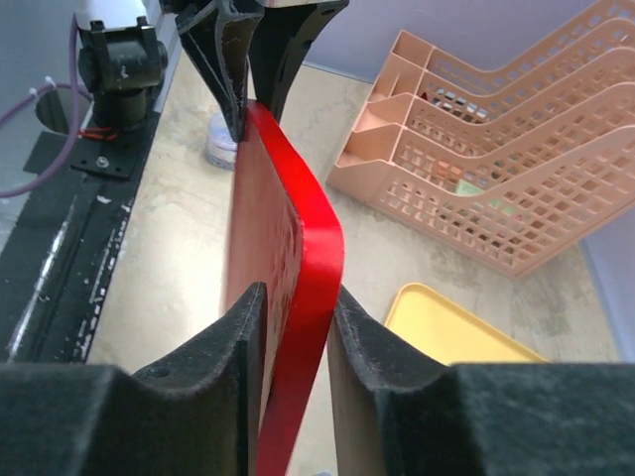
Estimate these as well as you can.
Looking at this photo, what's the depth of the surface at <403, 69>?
71.1 centimetres
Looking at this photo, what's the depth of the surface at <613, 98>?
49.5 centimetres
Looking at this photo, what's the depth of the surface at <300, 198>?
13.1 centimetres
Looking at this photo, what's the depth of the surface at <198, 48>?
26.9 centimetres
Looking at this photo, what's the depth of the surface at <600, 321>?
66.1 centimetres
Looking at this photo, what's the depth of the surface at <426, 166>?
65.3 centimetres
